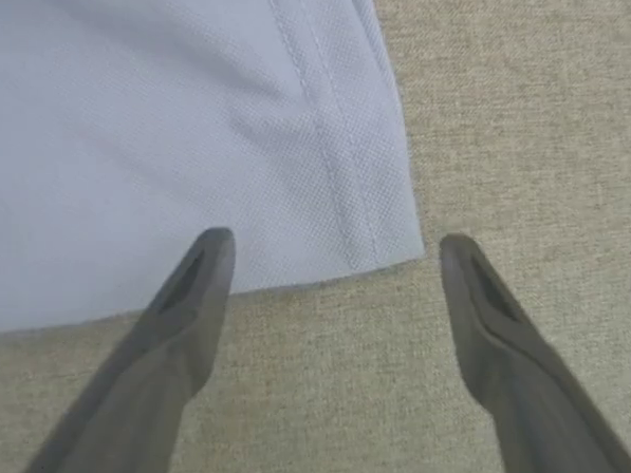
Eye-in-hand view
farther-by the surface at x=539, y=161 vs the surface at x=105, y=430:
0.074 m
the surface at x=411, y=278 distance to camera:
0.134 m
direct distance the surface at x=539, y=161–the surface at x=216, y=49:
0.090 m
